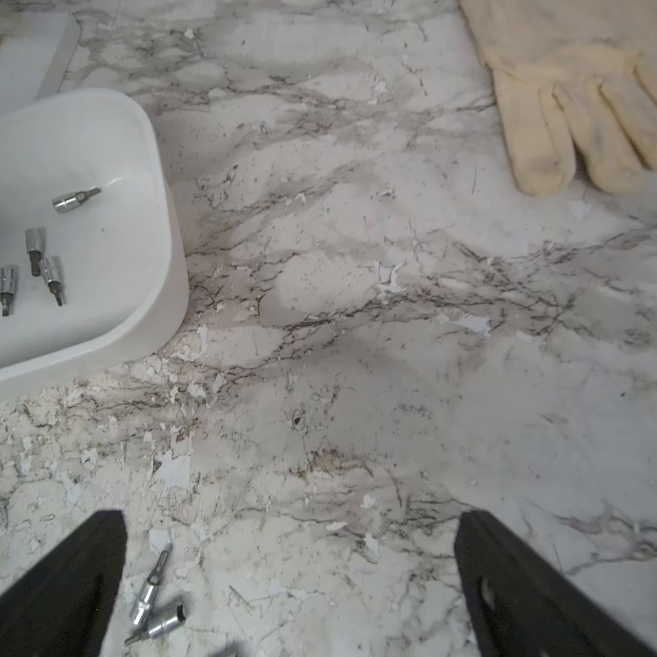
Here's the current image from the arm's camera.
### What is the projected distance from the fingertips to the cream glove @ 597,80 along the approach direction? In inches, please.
9.5 in

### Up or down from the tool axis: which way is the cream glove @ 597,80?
Up

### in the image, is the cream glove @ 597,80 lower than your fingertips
No

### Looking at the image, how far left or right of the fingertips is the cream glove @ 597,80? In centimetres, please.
Right by 22.0 cm

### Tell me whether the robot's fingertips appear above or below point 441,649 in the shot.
Above

